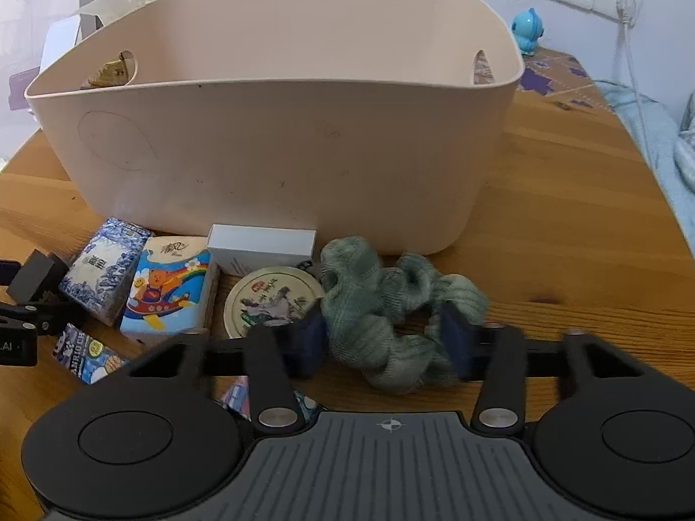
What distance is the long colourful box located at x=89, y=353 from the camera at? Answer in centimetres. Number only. 13.4
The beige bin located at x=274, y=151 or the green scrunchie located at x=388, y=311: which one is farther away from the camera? green scrunchie
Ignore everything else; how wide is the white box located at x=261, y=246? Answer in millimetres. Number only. 22
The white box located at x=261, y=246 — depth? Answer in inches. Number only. 7.2
